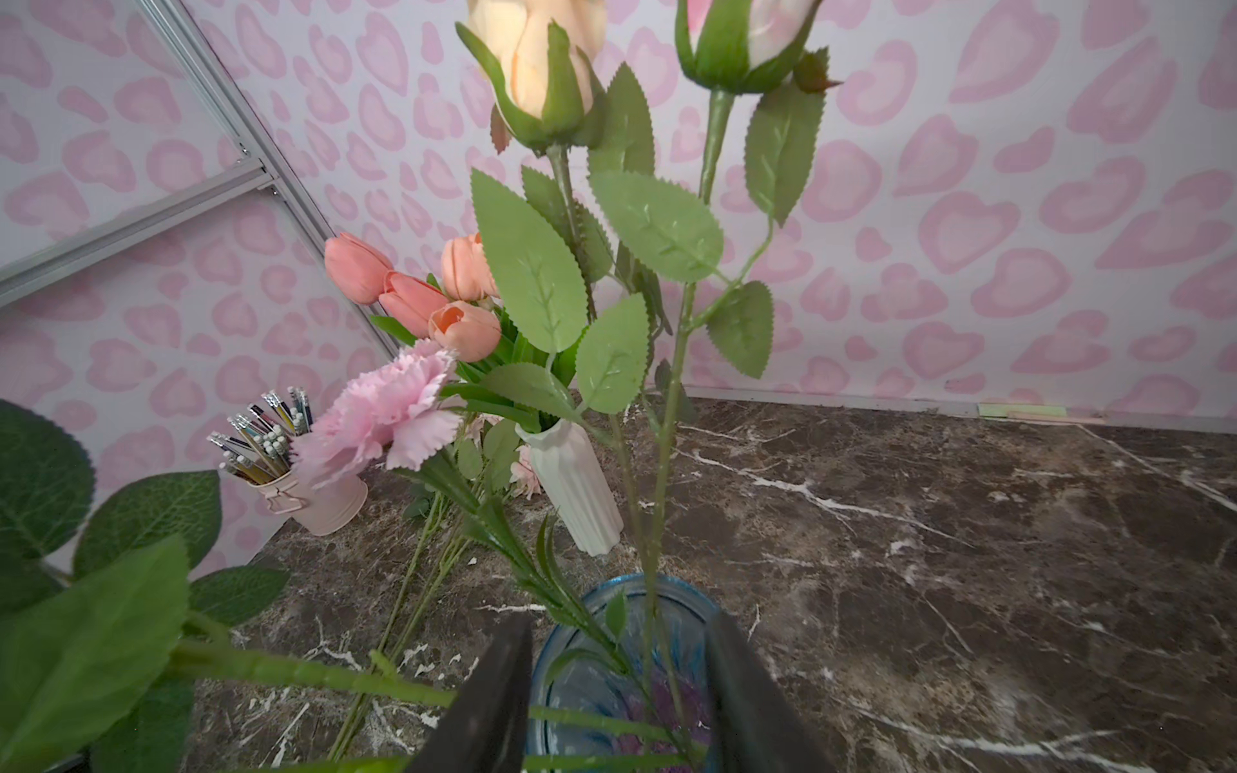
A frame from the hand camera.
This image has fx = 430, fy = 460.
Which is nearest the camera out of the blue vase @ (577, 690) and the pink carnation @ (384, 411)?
Pretty sure it's the pink carnation.

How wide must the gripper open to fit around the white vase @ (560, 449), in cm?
5.6 cm or so.

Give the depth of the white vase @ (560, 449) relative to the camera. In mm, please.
Around 388 mm.

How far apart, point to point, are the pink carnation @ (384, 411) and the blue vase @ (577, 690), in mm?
Around 149 mm.

